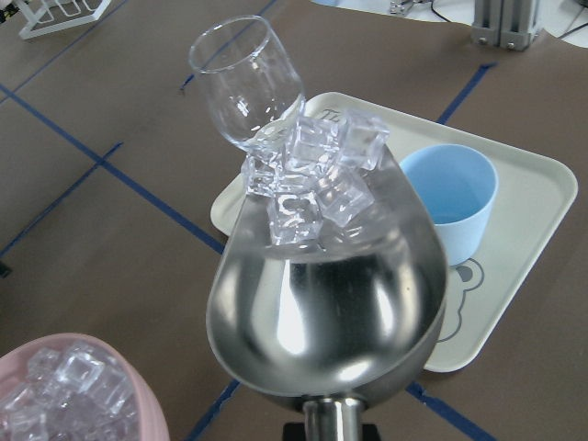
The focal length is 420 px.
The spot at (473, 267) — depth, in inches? 14.0 in.
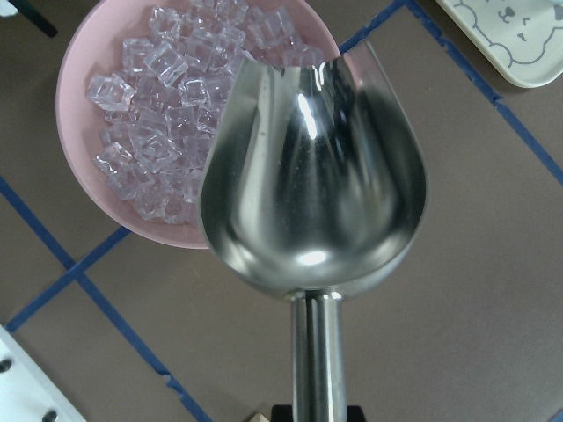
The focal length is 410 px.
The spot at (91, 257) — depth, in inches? 14.6 in.
